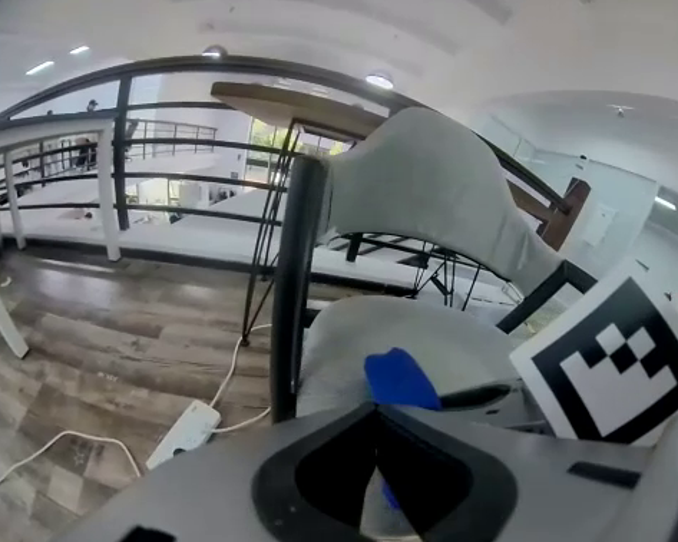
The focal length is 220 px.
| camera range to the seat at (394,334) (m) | 0.283 |
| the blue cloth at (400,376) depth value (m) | 0.162 |
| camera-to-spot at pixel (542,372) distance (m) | 0.055 |
